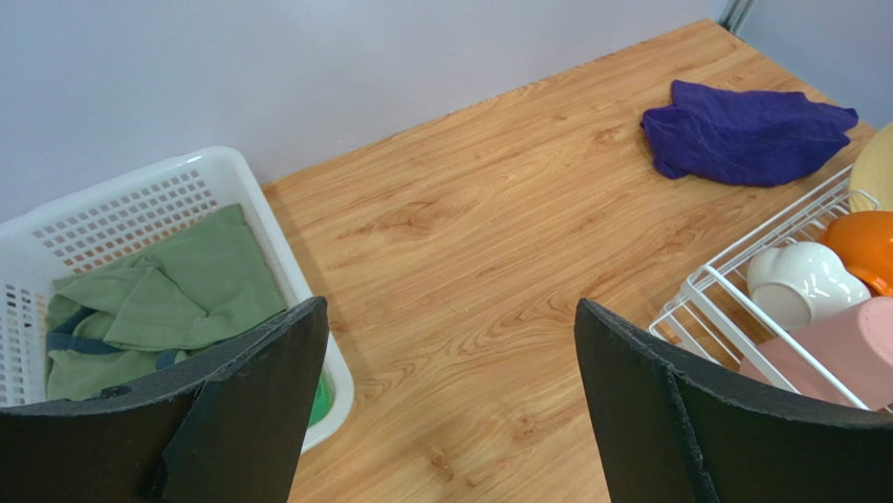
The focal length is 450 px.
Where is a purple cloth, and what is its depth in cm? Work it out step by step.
Location: (755, 138)
Edge pixels: (641, 126), (844, 146)
Size in the image = sqrt((844 - 641)^2 + (146 - 126)^2) = 204 px
Physical size ≈ 26.3 cm
Distance = focal length * physical size / size in the image = 450 * 26.3 / 204 = 58.0 cm
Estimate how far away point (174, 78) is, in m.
0.447
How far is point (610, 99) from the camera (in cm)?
69.4
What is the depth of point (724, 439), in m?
0.067
